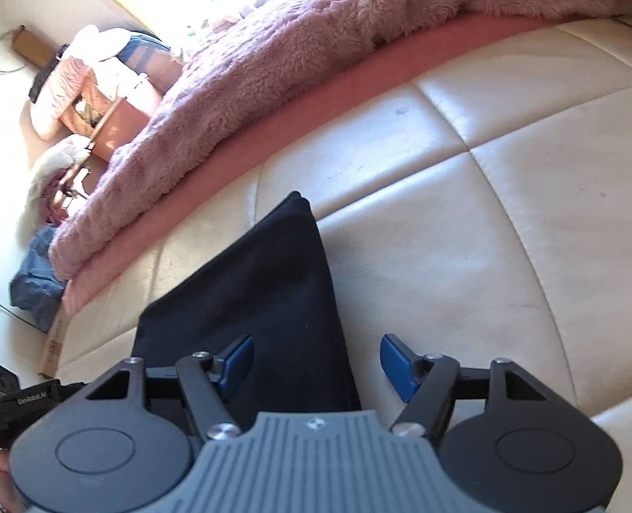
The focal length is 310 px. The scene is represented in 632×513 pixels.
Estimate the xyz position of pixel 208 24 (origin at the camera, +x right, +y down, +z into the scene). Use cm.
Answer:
(-71.5, -154.8, 157.1)

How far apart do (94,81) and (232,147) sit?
1.689m

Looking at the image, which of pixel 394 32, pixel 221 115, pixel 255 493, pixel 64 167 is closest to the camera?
pixel 255 493

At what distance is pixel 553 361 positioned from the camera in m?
0.103

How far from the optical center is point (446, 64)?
0.833 feet

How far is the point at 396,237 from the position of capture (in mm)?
189

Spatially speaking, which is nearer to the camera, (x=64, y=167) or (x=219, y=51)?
(x=219, y=51)

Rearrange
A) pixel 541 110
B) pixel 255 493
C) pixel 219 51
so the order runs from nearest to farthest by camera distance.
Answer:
pixel 255 493, pixel 541 110, pixel 219 51

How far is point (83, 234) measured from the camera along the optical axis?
0.550 metres

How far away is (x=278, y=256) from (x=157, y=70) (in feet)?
7.152

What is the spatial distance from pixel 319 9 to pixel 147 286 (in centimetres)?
44.6

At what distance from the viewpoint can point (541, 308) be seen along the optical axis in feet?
0.385

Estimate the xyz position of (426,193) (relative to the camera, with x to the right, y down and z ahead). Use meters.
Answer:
(0.071, -0.041, 0.192)

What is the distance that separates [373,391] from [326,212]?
14.2 centimetres

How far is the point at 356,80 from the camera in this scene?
32.4cm

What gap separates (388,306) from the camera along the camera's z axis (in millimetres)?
169

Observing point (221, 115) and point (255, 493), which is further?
point (221, 115)

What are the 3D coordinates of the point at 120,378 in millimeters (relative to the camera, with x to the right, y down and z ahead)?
(-58, 36, 75)

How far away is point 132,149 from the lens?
18.12 inches

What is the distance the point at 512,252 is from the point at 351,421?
13.0cm

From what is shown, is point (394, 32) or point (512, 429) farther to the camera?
point (394, 32)

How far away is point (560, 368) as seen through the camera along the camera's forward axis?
0.325ft

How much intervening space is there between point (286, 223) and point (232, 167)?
0.242m
